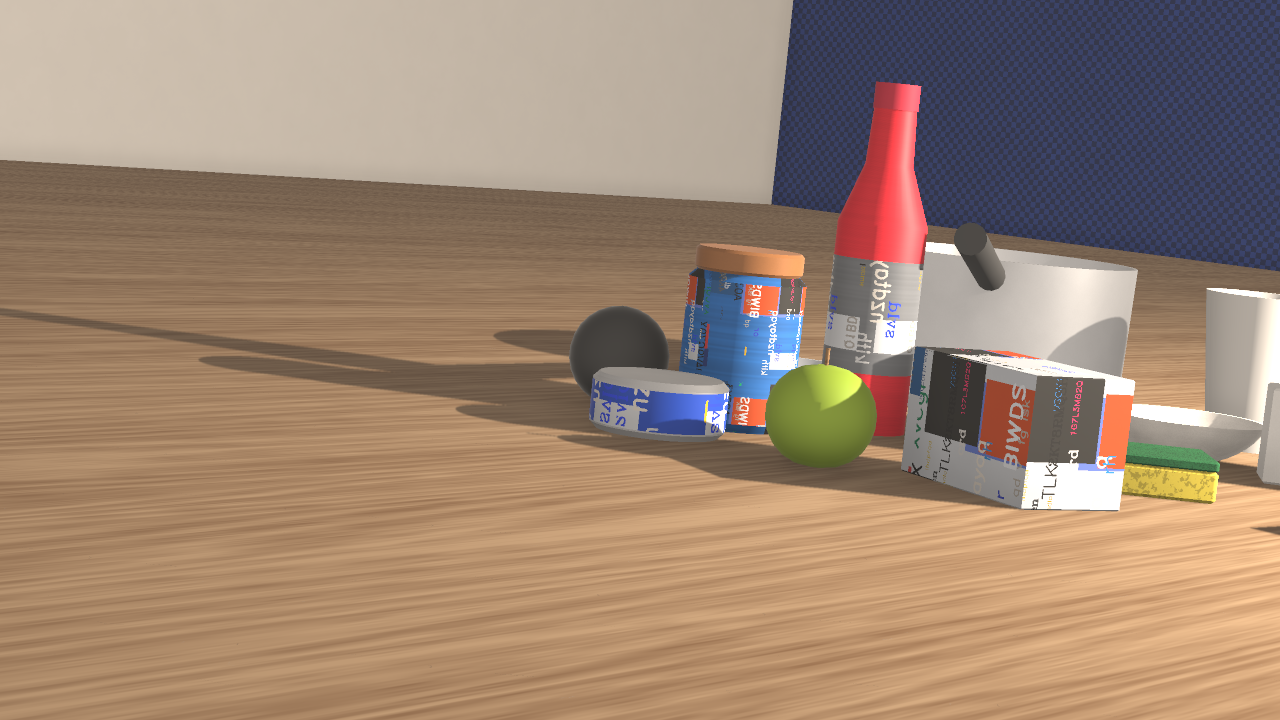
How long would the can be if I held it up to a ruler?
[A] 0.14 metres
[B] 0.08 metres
B

